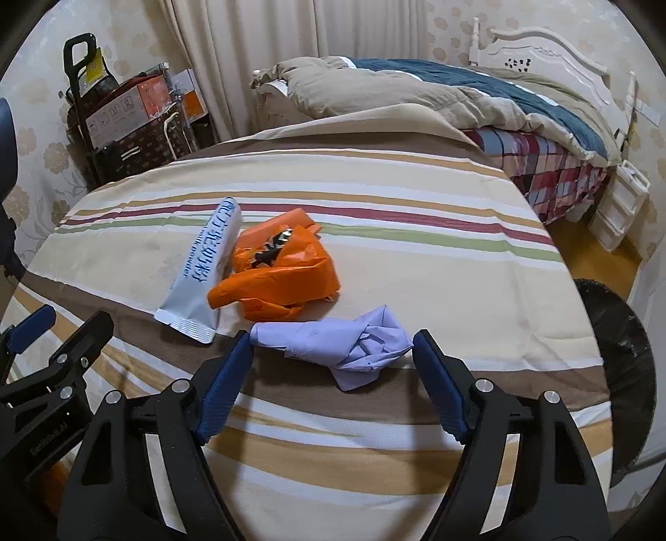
**From this vantage point, how far off is the bed at (458,95)?
1. 33.9 cm
2. 69.2 cm
3. 16.6 cm
4. 8.1 cm**
1

**From this vantage point, how far off is the crumpled orange wrapper at (279,270)?
1. 1.6 cm
2. 3.1 cm
3. 6.2 cm
4. 12.1 cm**
4

**From this vantage point, how far off is the crumpled lilac paper at (354,347)?
1. 16.5 cm
2. 11.2 cm
3. 7.6 cm
4. 24.3 cm**
2

**From this vantage point, how far off is the striped cloth at (416,233)?
1. 154.7 cm
2. 37.1 cm
3. 18.1 cm
4. 75.7 cm**
3

**From this vantage point, how far off is the silver sachet at (204,274)?
1. 8.9 cm
2. 14.0 cm**
2

**From this vantage point, how far off is the surface at (441,145)?
1. 16.9 cm
2. 10.6 cm
3. 42.4 cm
4. 26.7 cm**
4

